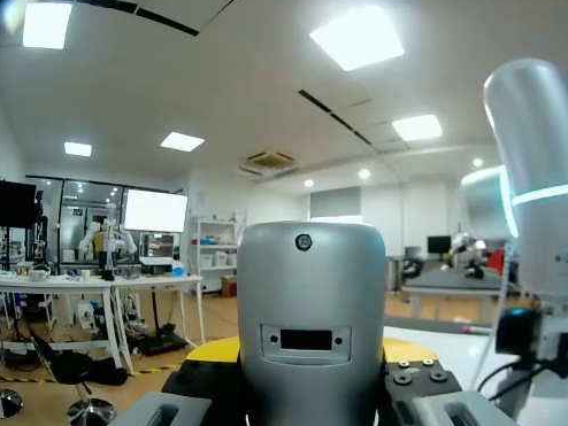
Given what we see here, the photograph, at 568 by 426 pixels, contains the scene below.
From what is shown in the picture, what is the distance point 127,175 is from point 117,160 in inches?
37.45

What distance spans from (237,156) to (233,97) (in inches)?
74.09

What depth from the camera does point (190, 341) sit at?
203.8 cm

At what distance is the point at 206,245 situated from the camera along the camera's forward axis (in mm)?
4572

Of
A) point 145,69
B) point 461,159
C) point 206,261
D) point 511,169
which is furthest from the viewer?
point 206,261

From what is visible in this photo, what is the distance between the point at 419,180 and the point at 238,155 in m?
3.72

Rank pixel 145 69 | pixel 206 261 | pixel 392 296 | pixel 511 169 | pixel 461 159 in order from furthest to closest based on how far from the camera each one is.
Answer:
pixel 206 261
pixel 392 296
pixel 461 159
pixel 145 69
pixel 511 169

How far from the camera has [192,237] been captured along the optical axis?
474.6 cm

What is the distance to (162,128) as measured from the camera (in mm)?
3093

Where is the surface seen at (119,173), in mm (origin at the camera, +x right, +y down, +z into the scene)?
(-3862, -984, 4682)

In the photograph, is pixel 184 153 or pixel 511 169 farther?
pixel 184 153

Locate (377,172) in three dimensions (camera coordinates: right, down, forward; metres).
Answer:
(1.905, -0.860, 4.721)

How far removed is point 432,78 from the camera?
73.60 inches

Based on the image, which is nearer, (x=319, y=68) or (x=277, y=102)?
(x=319, y=68)

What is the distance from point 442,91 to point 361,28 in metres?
1.32

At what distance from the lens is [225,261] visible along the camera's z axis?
4899 mm

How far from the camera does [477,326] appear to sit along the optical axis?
49.6cm

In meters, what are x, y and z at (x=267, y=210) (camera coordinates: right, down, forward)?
(-0.399, -0.057, 5.824)

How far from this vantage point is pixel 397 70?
1895 mm

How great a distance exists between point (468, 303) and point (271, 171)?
453.2 cm

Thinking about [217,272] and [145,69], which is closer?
[145,69]

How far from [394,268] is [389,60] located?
13.207 feet

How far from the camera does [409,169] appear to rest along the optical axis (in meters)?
4.31
